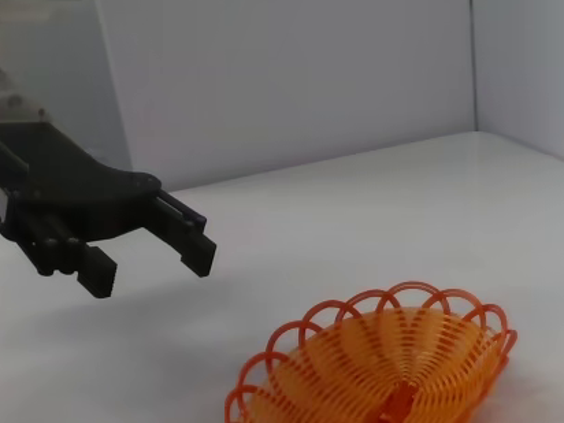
Depth-wise, the basket at x=422, y=344 or the surface at x=70, y=19: which comes first? -> basket at x=422, y=344
how far away is the surface at x=221, y=342 from the basket at x=422, y=344
Measure in cm. -> 14.8
What's the camera depth reading for the surface at x=221, y=342 in cm? -> 55.2
Which of these two is further from the camera: the surface at x=390, y=89, the surface at x=452, y=304? -> surface at x=390, y=89
Need depth of the surface at x=155, y=43 from the camera. Measure in cm. -> 84.7
From where the camera stands, is the surface at x=295, y=13 or the surface at x=342, y=367 closer? -> surface at x=342, y=367
I'm wondering how far the surface at x=390, y=89 is from the surface at x=70, y=19. Measure in cm. -> 50.0
Please give distance of the surface at x=155, y=43 from the surface at x=295, y=13. Measure in cm. -> 14.8
